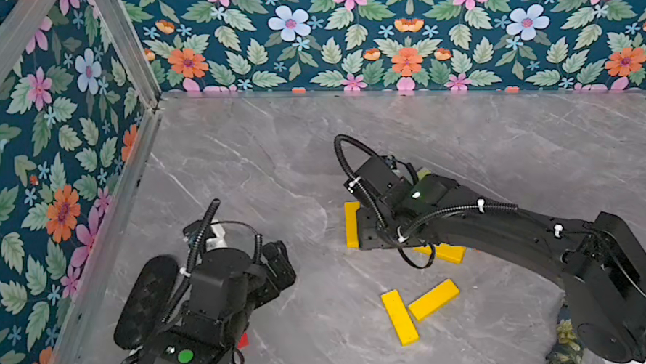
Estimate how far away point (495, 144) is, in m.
1.138
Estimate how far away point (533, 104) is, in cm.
121.6
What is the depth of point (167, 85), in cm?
125.5
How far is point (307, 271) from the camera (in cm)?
95.6
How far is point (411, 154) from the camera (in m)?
1.126
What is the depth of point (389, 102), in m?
1.221
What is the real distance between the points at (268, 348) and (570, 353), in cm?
48.1
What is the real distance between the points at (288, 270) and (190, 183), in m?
0.438
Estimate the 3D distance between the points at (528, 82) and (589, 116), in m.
0.156
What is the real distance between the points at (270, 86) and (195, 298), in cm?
72.3
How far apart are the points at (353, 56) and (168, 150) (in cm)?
44.9
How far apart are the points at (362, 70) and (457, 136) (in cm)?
26.5
